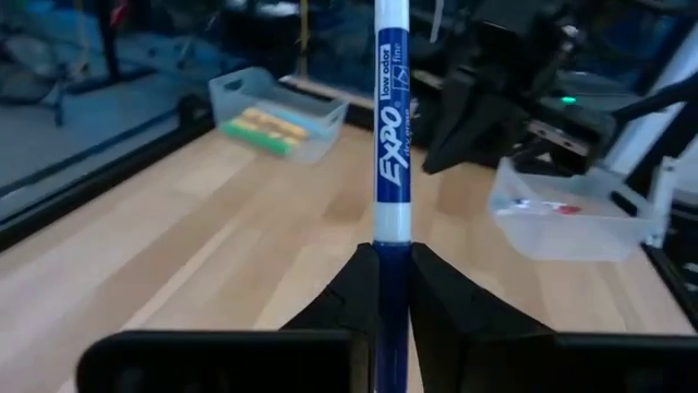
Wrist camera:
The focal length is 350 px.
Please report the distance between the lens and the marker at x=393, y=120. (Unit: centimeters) 10.4 centimeters
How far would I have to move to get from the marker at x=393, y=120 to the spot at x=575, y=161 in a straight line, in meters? 0.253 meters
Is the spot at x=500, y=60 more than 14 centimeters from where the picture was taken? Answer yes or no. yes
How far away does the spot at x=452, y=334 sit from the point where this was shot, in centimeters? 6.0 centimeters
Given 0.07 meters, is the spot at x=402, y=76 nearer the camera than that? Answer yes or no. no
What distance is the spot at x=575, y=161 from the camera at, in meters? 0.289 meters
